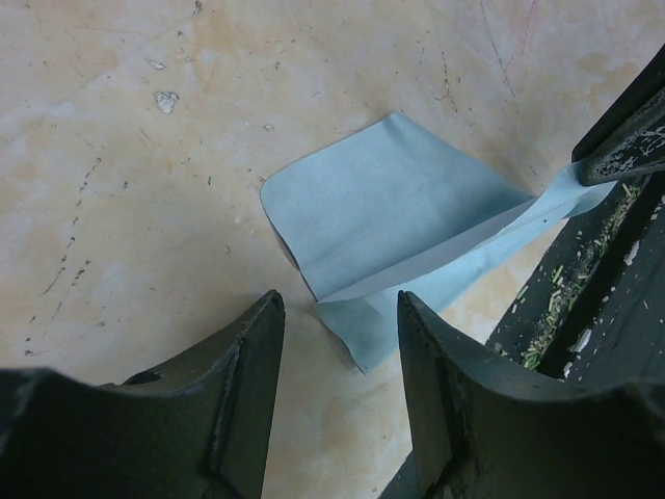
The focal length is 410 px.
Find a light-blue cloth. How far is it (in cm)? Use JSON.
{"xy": [389, 210], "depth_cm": 17.6}
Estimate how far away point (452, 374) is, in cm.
7.7
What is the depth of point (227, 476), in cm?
7.8
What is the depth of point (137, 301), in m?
0.138
